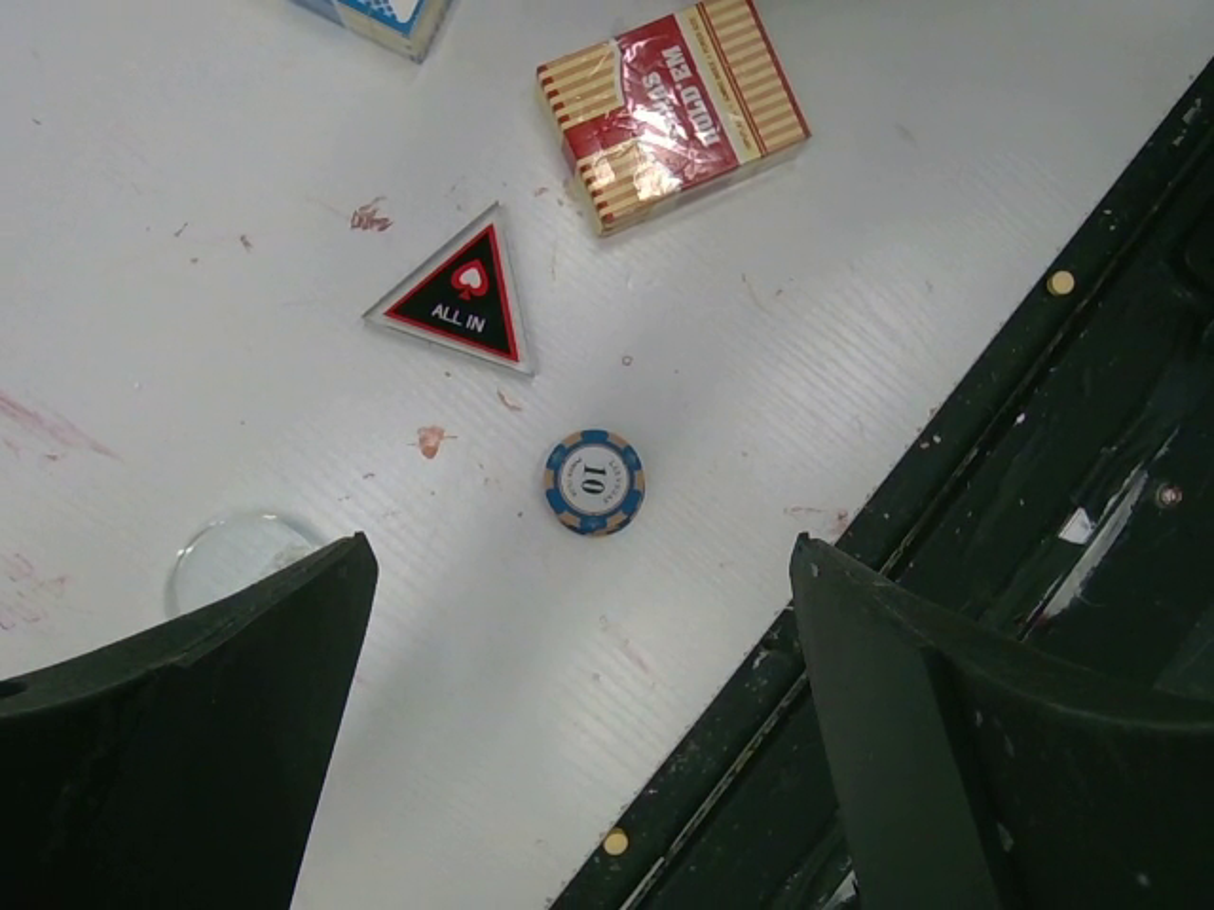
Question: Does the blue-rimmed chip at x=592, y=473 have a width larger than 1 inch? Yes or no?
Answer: yes

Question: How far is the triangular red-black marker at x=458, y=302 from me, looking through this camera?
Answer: around 11.5 inches

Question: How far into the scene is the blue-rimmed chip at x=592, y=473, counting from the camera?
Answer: around 11.8 inches

